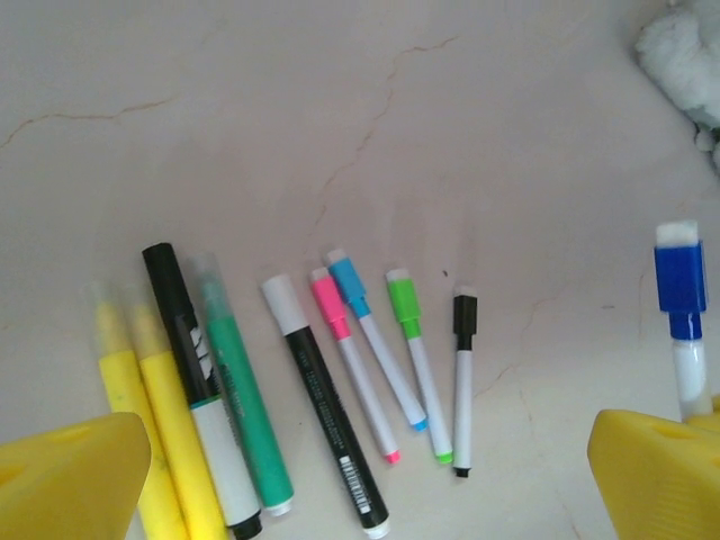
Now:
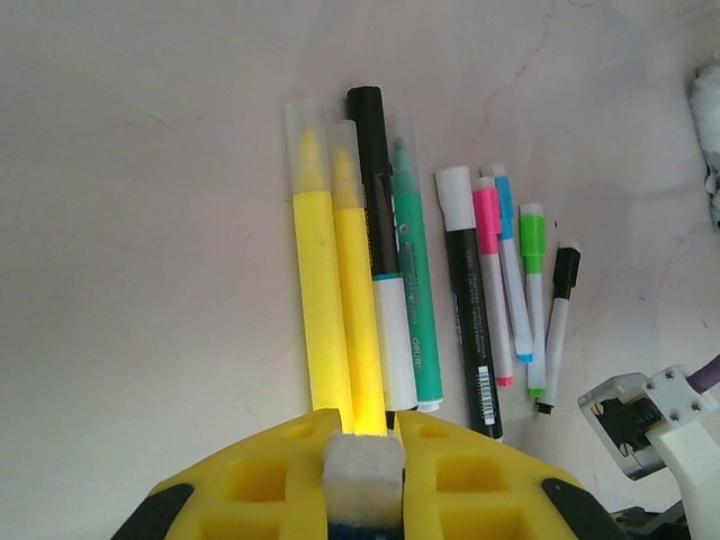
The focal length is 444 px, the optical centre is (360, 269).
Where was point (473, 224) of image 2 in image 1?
[303, 323]
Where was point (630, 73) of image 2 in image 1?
[531, 78]
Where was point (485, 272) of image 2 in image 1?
[344, 356]
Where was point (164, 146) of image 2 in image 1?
out of view
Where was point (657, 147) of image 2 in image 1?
[596, 137]
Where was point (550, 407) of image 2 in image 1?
[467, 470]
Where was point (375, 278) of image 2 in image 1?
[191, 408]
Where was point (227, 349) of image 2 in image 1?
hidden
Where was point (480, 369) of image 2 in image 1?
[342, 460]
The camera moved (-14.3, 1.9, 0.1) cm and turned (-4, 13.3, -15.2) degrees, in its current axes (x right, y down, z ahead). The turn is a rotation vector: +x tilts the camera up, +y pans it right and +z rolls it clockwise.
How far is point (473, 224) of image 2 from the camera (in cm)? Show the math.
Same point in image 1: (303, 323)
Lens distortion: small
With the camera's turn undone = (303, 323) rotated by (4, -13.3, 15.2) degrees = (186, 262)
Disparity in x = 186 − 473 = -287 px
Pixels from centre = 186 − 360 = -174 px
Depth = (focal length × move right − pixels from centre × move ahead) / disparity = (444 × (-14.3) − (-174) × 0.1) / (-287) = (-6349.2 − (-17.4)) / (-287) = -6331.8 / (-287) = 22.1 cm
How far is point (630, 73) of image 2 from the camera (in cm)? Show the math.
Same point in image 1: (531, 78)
Lens distortion: small
With the camera's turn undone = (531, 78) rotated by (4, -13.3, 15.2) degrees = (470, 92)
Disparity in x = 470 − 630 = -160 px
Pixels from centre = 470 − 360 = 110 px
Depth = (focal length × move right − pixels from centre × move ahead) / disparity = (444 × (-14.3) − 110 × 0.1) / (-160) = (-6349.2 − 11) / (-160) = -6360.2 / (-160) = 39.8 cm
